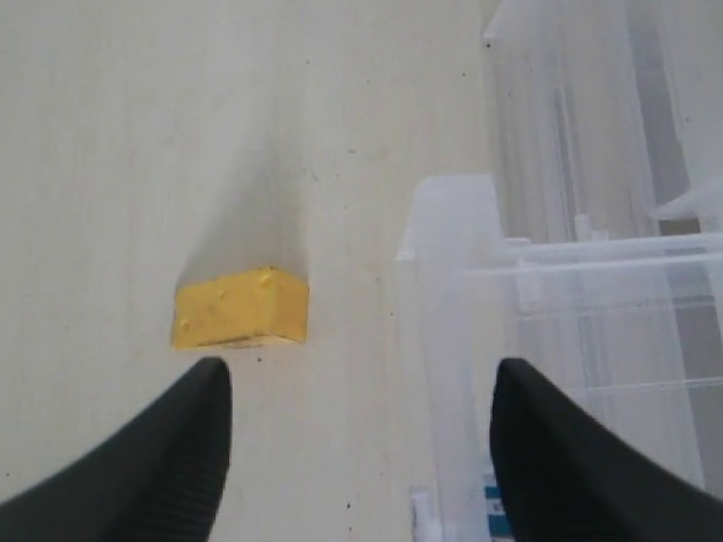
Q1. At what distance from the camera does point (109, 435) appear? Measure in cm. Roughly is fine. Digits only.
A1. 32

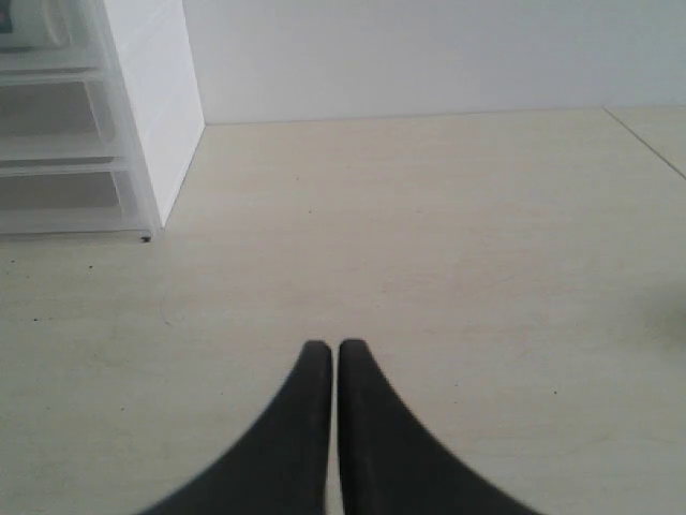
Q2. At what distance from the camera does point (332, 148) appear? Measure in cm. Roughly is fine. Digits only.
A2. 61

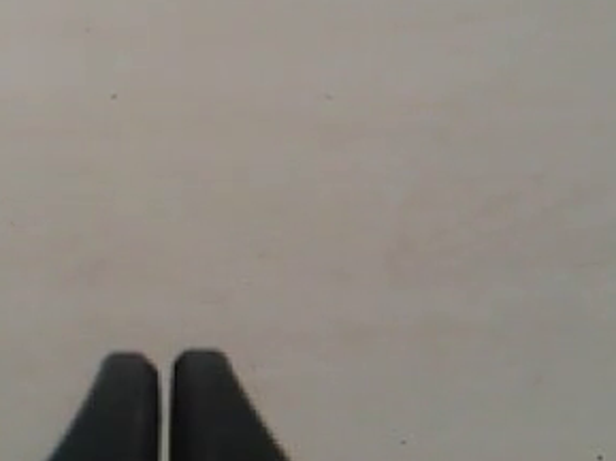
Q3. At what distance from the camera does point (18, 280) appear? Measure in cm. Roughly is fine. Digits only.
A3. 39

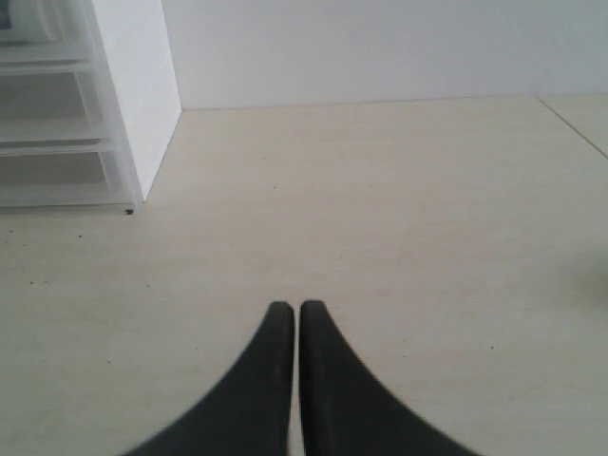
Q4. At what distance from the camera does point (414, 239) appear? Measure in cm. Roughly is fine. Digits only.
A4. 42

